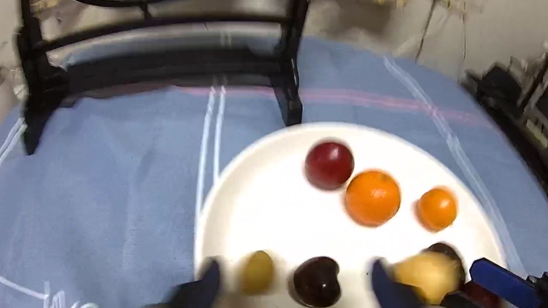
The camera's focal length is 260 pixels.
Which item is narrower across in real life, the dark cherry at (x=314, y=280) or the orange fruit at (x=374, y=195)?
Answer:
dark cherry
Look at the orange fruit at (x=374, y=195): is the white plate at (x=262, y=205) to its left or its right in the photo?
Answer:
left
Going by the picture alone, is the white plate at (x=262, y=205) up or down from the dark cherry? One word.
Answer:
up
Picture-wise, does getting the dark cherry to the orange fruit at (x=374, y=195) require moving it down or up?
Answer:
up
